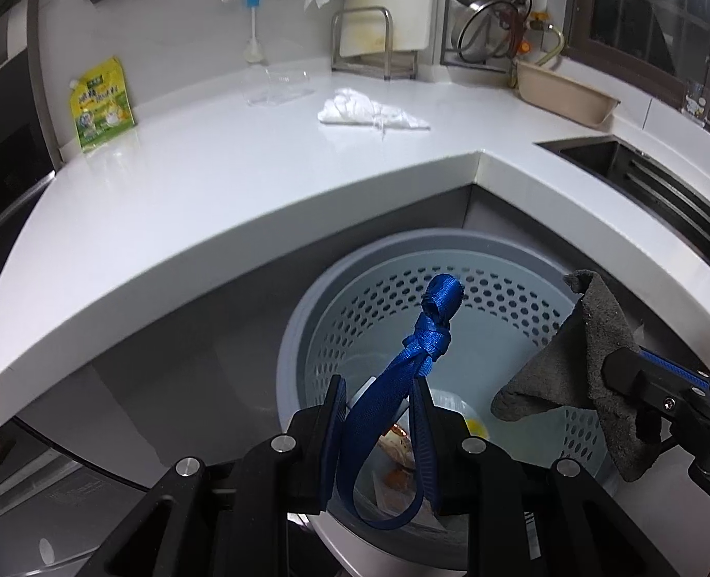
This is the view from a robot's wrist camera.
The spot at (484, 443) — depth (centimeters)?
7.3

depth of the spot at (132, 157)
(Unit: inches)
12.1

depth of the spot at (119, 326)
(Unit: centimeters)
15.5

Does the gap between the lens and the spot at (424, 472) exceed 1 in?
Yep.

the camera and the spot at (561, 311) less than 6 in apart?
Nope.

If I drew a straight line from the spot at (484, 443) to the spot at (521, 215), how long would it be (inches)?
10.2

